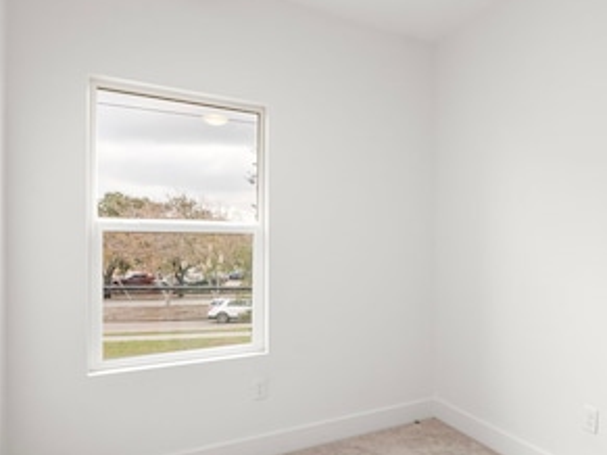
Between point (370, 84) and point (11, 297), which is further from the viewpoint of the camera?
point (370, 84)

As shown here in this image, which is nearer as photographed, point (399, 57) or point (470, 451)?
point (470, 451)

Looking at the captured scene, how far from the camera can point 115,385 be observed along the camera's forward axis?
281cm

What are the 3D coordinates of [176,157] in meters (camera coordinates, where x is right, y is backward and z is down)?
(-0.66, -3.11, -0.39)

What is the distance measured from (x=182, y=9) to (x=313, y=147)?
1006 millimetres

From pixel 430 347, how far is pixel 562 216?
1.47 meters

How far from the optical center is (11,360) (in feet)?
8.74

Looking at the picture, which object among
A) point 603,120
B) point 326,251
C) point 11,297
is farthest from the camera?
point 326,251

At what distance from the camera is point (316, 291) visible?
324cm

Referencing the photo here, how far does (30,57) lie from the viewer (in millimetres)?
2736

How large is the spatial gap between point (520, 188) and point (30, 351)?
2628 millimetres

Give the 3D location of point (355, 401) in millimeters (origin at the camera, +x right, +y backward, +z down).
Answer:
(379, -3287, 1146)

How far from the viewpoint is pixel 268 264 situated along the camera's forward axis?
124 inches

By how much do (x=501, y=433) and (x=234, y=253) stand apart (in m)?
1.93

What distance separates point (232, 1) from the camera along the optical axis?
3078mm

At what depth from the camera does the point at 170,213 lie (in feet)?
10.1

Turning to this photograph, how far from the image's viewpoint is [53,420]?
8.89ft

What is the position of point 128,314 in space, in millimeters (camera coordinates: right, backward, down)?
(-884, -2987, 475)

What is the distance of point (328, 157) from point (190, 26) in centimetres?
103

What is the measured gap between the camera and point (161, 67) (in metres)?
2.94

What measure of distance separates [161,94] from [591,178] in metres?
2.33

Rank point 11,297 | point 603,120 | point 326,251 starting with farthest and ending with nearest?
point 326,251
point 11,297
point 603,120

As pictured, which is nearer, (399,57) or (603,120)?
(603,120)
